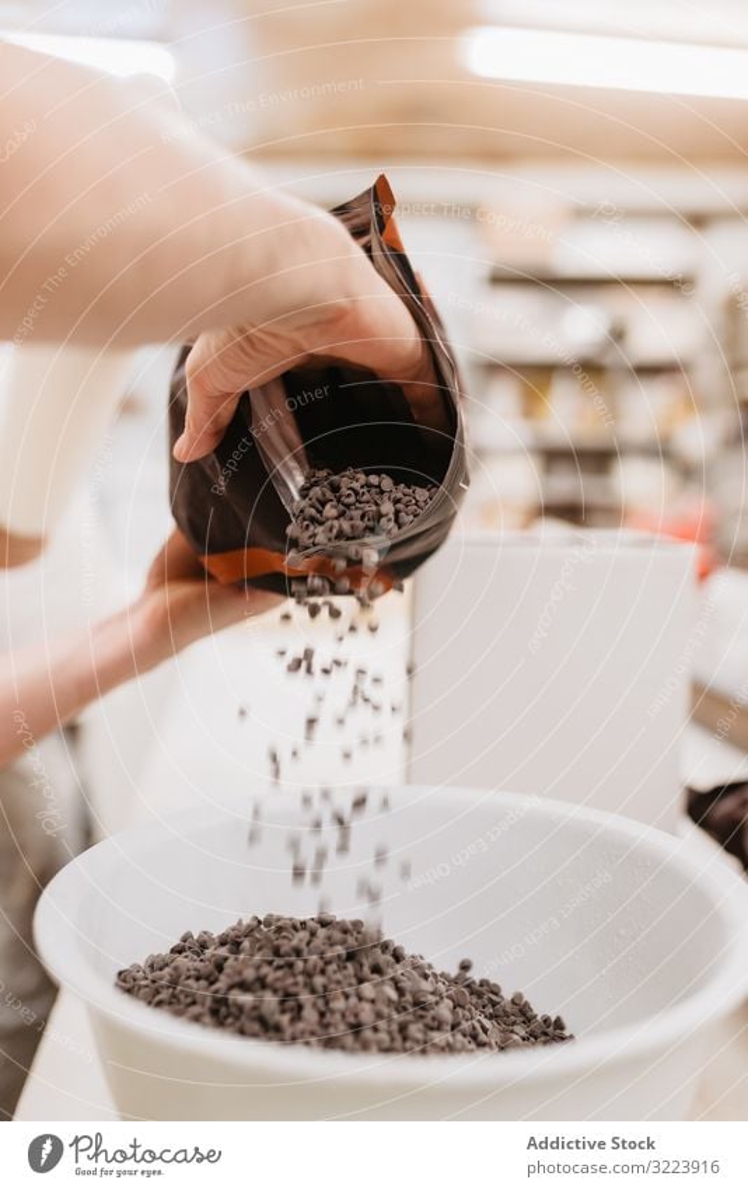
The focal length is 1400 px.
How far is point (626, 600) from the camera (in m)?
0.911
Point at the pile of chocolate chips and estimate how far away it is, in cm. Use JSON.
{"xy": [332, 990], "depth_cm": 69.5}
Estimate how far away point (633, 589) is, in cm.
91.0
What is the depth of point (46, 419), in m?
0.944
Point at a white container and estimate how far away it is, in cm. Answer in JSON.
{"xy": [556, 667], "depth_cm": 90.9}
